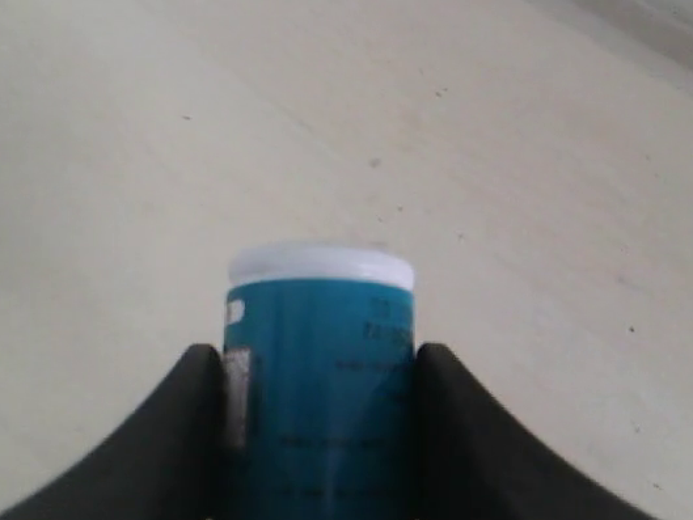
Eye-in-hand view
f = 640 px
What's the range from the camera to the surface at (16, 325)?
7.8 inches from the camera.
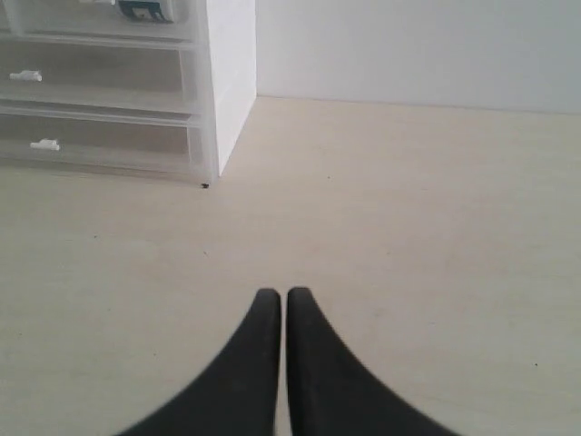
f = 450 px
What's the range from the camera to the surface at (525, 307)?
13.2 inches from the camera.
